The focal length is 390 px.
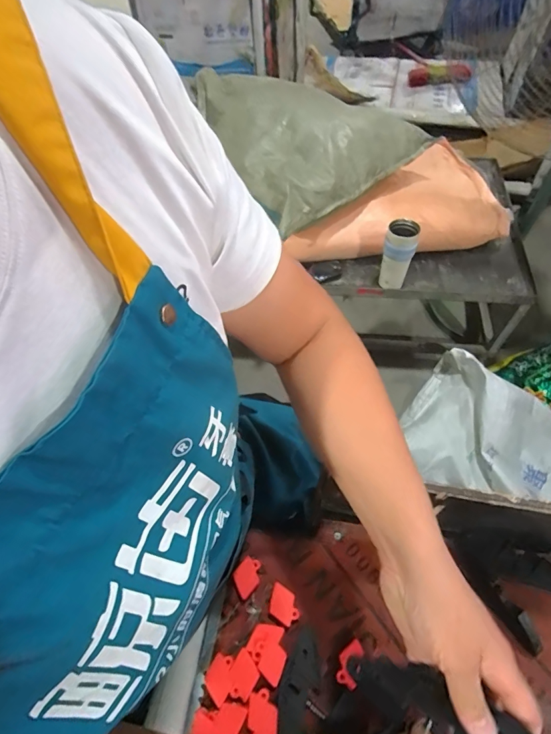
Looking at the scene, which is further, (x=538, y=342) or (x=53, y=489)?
(x=538, y=342)

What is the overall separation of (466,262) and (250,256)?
1.168m

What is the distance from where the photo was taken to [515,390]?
1.255m

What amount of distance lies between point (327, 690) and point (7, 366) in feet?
1.479

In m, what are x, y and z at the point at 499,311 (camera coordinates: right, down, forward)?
(0.762, -0.189, 1.333)

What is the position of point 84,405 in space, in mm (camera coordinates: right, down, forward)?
(-87, 18, 179)

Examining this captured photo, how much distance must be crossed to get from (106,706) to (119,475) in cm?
13.3

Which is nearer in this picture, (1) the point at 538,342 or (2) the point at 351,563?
(2) the point at 351,563

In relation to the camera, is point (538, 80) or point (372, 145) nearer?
point (372, 145)

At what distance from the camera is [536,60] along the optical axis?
1.764 meters

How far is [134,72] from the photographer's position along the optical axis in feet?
0.628

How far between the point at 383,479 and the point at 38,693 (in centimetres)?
24.0

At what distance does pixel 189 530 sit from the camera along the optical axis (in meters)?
0.271

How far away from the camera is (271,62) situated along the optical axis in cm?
219.3

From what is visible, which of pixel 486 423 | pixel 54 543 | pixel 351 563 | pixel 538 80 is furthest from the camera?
pixel 538 80

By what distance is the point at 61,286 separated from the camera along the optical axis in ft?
0.581

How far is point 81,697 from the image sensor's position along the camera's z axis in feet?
0.679

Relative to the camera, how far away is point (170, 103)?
0.204 meters

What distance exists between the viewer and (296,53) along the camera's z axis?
2.093 metres

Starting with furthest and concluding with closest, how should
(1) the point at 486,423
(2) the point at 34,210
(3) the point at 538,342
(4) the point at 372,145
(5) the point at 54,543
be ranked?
(3) the point at 538,342 → (1) the point at 486,423 → (4) the point at 372,145 → (5) the point at 54,543 → (2) the point at 34,210

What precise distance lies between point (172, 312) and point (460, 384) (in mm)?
1283

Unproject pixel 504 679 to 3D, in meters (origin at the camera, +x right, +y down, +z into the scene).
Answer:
(0.151, 0.206, 0.258)

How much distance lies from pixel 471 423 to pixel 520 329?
0.463 meters
